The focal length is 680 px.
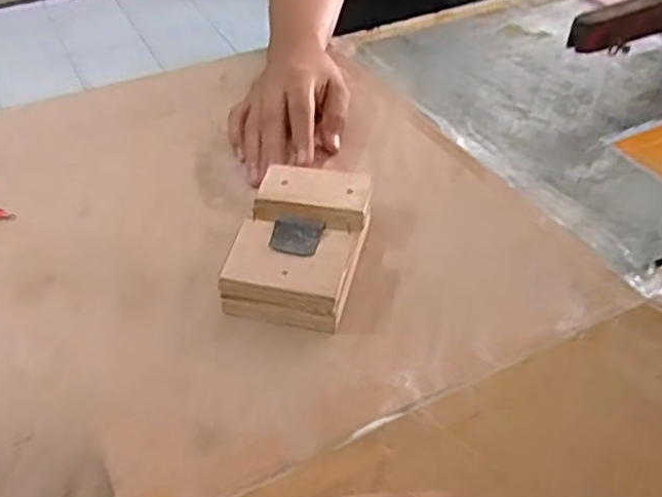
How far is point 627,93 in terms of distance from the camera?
68.2cm

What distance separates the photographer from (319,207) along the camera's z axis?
0.48 m

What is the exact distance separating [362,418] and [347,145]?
11.21 inches

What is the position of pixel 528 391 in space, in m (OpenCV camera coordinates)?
(0.115, 0.084, 0.403)

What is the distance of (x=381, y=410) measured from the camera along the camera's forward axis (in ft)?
1.28

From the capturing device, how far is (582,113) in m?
0.65

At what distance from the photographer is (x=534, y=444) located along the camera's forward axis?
0.38 metres

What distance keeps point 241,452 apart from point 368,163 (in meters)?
0.29

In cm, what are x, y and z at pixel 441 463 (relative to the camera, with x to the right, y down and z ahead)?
(6.0, 11.7, 36.9)

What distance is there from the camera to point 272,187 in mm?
496

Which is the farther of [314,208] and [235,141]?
[235,141]

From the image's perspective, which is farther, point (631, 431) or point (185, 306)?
point (185, 306)

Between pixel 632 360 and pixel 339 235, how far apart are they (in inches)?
7.77

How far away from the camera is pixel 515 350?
42.3 cm

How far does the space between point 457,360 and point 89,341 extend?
9.10 inches

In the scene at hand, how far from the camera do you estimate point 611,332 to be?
1.438 ft

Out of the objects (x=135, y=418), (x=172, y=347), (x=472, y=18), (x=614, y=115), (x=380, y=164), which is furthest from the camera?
(x=472, y=18)

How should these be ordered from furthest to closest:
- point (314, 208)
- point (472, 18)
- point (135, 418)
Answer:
point (472, 18) > point (314, 208) > point (135, 418)

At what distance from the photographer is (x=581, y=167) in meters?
0.58

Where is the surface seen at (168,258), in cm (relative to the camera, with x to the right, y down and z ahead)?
(-11.8, 0.7, 49.1)

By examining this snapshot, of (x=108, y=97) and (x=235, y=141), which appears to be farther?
(x=108, y=97)

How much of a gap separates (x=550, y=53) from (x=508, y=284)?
0.38m

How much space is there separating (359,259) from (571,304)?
144mm
